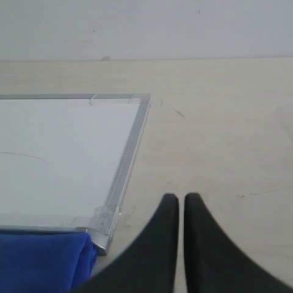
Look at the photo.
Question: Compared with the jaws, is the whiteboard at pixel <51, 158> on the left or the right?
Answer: left

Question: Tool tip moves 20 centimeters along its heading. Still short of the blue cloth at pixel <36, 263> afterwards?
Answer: no

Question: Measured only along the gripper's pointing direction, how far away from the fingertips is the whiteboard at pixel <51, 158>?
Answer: approximately 27.8 centimeters

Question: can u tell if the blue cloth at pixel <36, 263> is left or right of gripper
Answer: left

